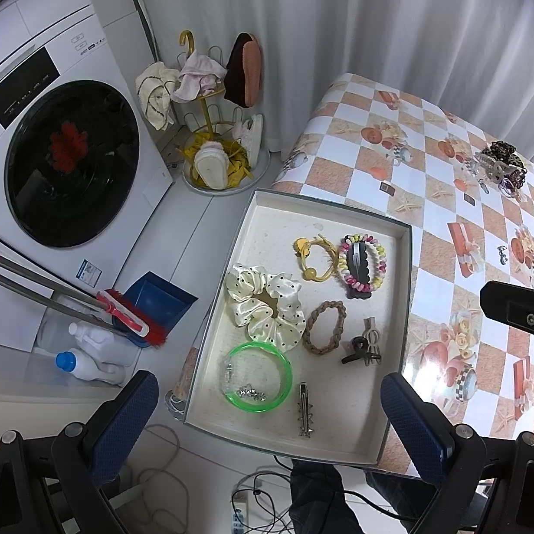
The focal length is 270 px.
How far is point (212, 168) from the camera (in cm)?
87.5
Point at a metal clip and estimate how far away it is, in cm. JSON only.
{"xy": [305, 406], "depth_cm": 26.8}
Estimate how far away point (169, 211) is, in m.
1.03
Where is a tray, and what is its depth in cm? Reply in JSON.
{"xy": [351, 424], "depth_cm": 26.6}
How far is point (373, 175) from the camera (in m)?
0.37
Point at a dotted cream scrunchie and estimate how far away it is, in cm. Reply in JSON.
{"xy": [281, 325], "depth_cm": 28.7}
